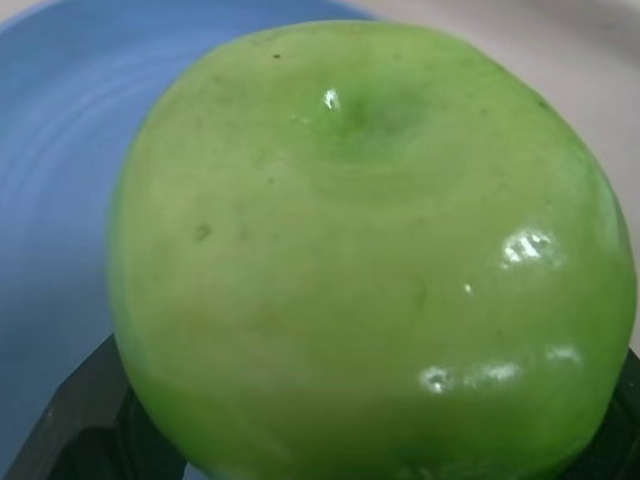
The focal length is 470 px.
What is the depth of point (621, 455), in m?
0.060
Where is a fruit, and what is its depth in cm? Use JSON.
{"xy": [370, 279], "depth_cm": 5.3}
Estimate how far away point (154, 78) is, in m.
0.152
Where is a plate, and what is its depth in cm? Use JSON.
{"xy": [8, 224], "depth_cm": 11.8}
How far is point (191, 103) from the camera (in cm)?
6.2
